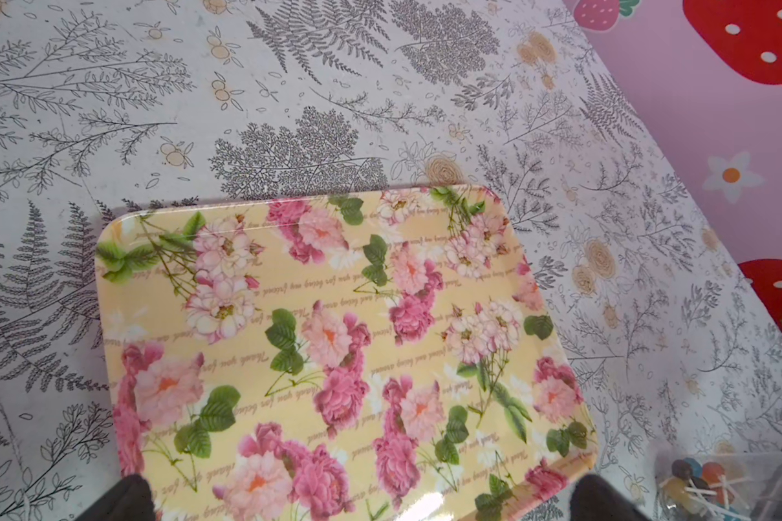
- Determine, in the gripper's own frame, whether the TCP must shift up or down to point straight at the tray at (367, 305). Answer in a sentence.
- Shift down.
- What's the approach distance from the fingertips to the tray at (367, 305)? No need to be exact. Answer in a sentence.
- The tray is 7 inches ahead.
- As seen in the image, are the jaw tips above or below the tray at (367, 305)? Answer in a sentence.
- The jaw tips appear below the tray at (367, 305) in the image.
